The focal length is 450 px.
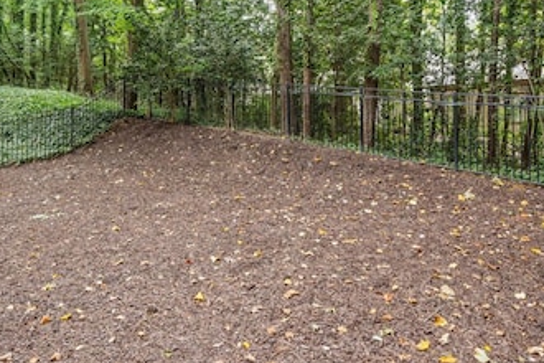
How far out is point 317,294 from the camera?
139 inches

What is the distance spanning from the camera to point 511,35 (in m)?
6.98

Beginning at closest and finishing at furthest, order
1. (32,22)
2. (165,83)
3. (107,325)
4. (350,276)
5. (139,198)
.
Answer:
1. (107,325)
2. (350,276)
3. (139,198)
4. (165,83)
5. (32,22)

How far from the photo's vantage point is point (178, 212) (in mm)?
5602

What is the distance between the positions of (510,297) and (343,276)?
1197 mm

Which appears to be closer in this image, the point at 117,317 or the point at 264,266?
the point at 117,317

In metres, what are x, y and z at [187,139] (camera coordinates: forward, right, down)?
(8.83, -1.70, -0.87)

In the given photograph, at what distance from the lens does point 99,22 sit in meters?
11.5

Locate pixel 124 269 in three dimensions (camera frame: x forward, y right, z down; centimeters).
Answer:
(405, -130, 75)

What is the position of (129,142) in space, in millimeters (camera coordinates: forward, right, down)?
(9369, -3021, -854)

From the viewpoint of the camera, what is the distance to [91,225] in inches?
209

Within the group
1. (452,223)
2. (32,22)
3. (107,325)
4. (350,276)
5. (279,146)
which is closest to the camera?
(107,325)

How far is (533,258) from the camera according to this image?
13.1 ft

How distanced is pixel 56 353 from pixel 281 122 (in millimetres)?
6331

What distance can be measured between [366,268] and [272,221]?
4.65 feet

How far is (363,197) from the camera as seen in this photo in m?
5.61

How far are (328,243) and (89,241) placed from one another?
246 cm

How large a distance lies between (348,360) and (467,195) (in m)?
3.34

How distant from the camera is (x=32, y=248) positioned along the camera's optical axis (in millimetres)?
4624

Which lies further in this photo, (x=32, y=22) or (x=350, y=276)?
(x=32, y=22)

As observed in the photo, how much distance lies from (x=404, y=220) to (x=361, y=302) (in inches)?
68.4

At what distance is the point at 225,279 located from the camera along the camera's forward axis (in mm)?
3815

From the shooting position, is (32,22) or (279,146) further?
(32,22)
